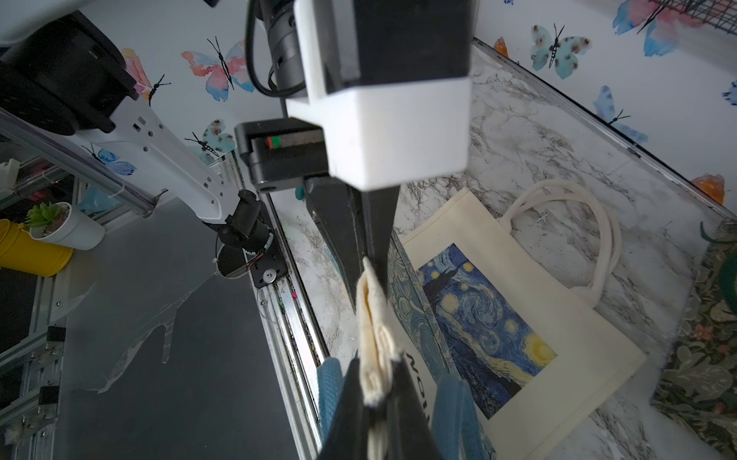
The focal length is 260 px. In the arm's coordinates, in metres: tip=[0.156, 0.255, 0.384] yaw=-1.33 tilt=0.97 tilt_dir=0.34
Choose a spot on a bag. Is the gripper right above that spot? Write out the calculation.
Bag: at (372, 311)
Spot straight below the gripper: (403, 378)
Gap right in the image ~ 0.001 m
Gap up in the image ~ 0.020 m
Image right, in the arm's axes = (cos(yaw), sin(yaw)) = (cos(-1.33), sin(-1.33)) = (0.238, -0.971)
Image up, in the arm's axes = (-sin(yaw), cos(yaw)) = (0.971, 0.238)
Move = gap right * image right + gap up * image up = 0.001 * (0.238, -0.971) + 0.020 * (0.971, 0.238) = (0.020, 0.004) m
Goal = tip + move = (0.156, 0.255) + (0.020, 0.004) = (0.176, 0.259) m
Length of the move = sqrt(0.020**2 + 0.004**2) = 0.02040 m
Lined up (within 0.02 m)? 0.02040 >= 0.02, so no
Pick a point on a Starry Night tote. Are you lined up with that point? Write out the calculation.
Starry Night tote: at (518, 318)
Spot straight below the gripper: (403, 378)
Gap right in the image ~ 0.197 m
Gap up in the image ~ 0.084 m
Image right, in the arm's axes = (cos(yaw), sin(yaw)) = (cos(-1.33), sin(-1.33)) = (0.238, -0.971)
Image up, in the arm's axes = (-sin(yaw), cos(yaw)) = (0.971, 0.238)
Move = gap right * image right + gap up * image up = 0.197 * (0.238, -0.971) + 0.084 * (0.971, 0.238) = (0.128, -0.171) m
Goal = tip + move = (0.156, 0.255) + (0.128, -0.171) = (0.284, 0.084) m
Length of the move = sqrt(0.128**2 + (-0.171)**2) = 0.214 m
Lined up (within 0.02 m)? 0.214 >= 0.02, so no
